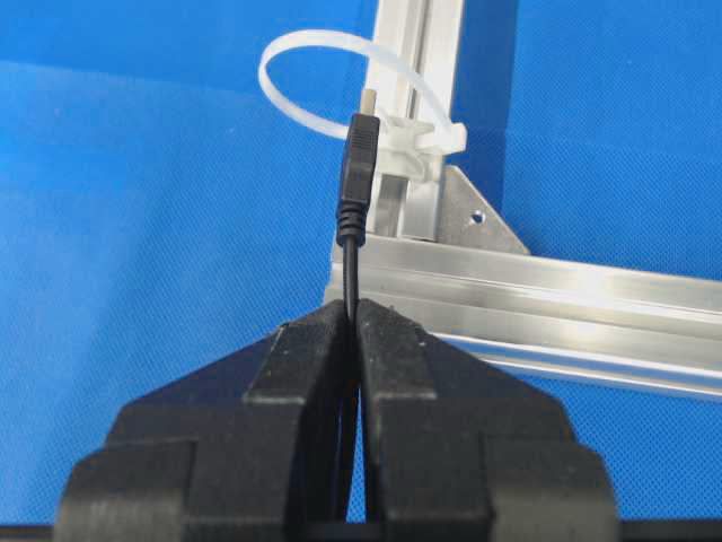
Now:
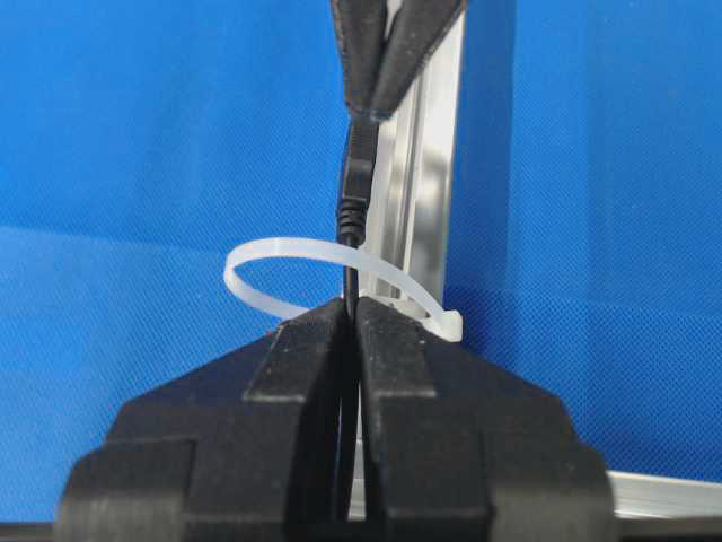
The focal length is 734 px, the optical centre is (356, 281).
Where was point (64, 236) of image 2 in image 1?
[106, 75]
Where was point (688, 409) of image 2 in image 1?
[668, 235]
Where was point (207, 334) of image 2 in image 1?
[236, 162]
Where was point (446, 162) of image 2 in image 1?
[457, 6]
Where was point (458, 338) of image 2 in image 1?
[462, 149]
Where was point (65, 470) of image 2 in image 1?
[111, 271]
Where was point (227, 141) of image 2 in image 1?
out of view
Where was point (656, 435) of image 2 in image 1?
[637, 256]
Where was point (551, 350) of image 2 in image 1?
[546, 183]
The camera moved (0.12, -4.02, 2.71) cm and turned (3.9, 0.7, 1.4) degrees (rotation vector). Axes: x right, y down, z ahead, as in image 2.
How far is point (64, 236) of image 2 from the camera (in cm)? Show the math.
In image 1: (106, 75)
Lens distortion: small
With the camera's turn undone = (106, 75) rotated by (-3.9, -0.7, -1.4) degrees = (96, 133)
Shift in y = 133 - 236 = -103 px
Pixels from centre = 133 - 281 = -148 px
Depth = (focal length × move down - pixels from centre × move ahead) / shift = (734 × (-4.02) - (-148) × 2.71) / (-103) = (-2950.68 - (-401.08)) / (-103) = -2549.6 / (-103) = 24.8 cm
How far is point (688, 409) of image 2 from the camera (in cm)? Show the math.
In image 1: (668, 235)
Lens distortion: small
With the camera's turn undone = (668, 235) rotated by (-3.9, -0.7, -1.4) degrees = (656, 278)
Shift in y = 278 - 409 = -131 px
Pixels from centre = 278 - 281 = -3 px
Depth = (focal length × move down - pixels from centre × move ahead) / shift = (734 × (-4.02) - (-3) × 2.71) / (-131) = (-2950.68 - (-8.13)) / (-131) = -2942.55 / (-131) = 22.5 cm
